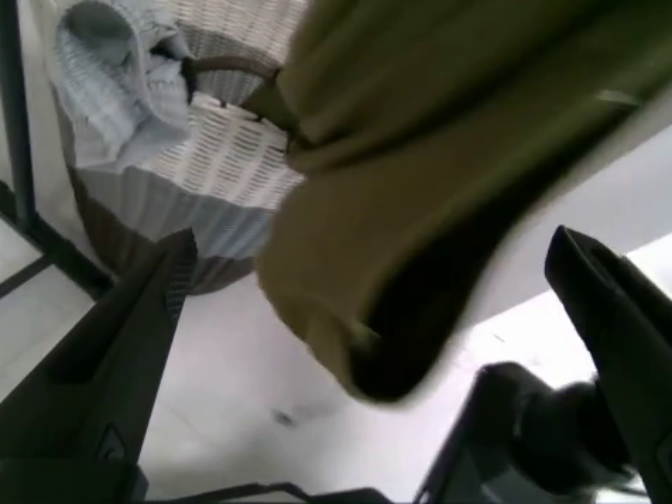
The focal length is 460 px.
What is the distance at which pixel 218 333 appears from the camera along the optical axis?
0.822 metres

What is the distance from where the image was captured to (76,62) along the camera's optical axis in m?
0.339

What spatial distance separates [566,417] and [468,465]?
9.6cm

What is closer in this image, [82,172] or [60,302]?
[82,172]

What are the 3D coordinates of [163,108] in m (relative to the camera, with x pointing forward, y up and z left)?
(0.372, 0.118, 0.141)

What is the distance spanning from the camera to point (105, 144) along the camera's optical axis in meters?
0.379

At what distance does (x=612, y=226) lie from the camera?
0.650m

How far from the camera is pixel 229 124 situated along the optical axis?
45.4cm

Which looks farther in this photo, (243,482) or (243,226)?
(243,482)

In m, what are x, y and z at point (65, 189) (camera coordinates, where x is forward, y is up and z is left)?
(0.794, 0.109, 0.473)

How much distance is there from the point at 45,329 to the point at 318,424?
18.89 inches

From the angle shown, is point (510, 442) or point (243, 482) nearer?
point (510, 442)

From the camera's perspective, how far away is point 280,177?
1.758 feet

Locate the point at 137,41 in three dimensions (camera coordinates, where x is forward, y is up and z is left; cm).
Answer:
(33.4, 15.5, 14.6)

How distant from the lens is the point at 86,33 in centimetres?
33.0

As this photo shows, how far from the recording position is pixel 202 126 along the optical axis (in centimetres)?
45.3

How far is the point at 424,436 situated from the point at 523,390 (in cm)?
52.5

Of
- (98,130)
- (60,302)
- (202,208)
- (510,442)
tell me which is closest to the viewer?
(98,130)

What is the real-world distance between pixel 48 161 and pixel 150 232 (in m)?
0.338

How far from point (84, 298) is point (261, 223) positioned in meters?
0.345

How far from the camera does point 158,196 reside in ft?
1.847

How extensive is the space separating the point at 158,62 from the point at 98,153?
0.098 metres

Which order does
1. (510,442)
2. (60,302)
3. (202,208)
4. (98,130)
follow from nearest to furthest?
(98,130) → (510,442) → (202,208) → (60,302)
